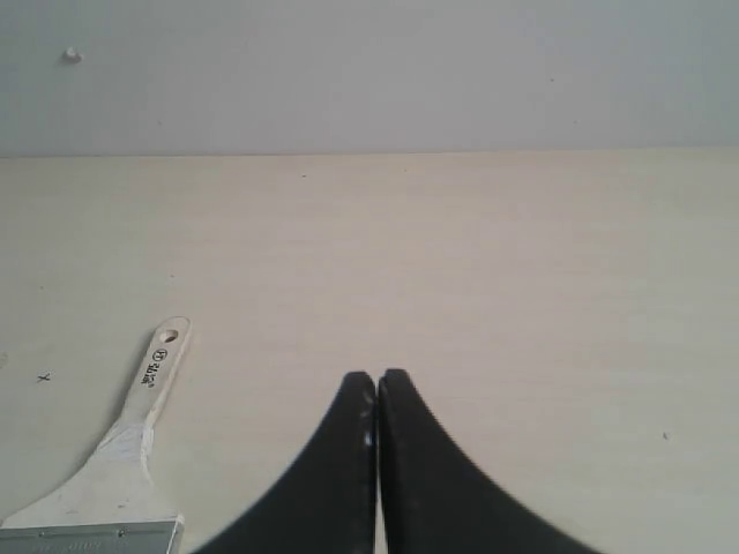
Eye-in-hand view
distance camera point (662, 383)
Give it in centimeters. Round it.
36cm.
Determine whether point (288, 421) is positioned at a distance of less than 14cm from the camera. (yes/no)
No.
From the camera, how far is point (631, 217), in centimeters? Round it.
52cm.
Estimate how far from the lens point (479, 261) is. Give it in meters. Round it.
0.48m.
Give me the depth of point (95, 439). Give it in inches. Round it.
14in.
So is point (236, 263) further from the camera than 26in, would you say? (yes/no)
No.
